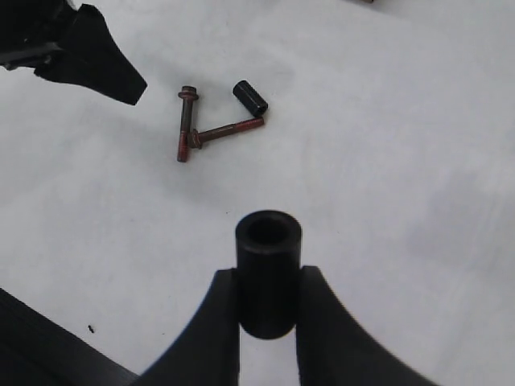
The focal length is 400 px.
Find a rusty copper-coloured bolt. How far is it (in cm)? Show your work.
Pixel: (197, 138)
Opposite edges: (188, 140), (255, 128)
Span in the image = √((255 − 188)² + (140 − 128)²) = 68 px
Physical span ≈ 6.4 cm
Distance = focal length × physical span / span in the image = 400 × 6.4 / 68 = 37.6 cm
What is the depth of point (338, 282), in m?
0.338
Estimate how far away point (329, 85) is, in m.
0.377
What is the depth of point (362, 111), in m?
0.365
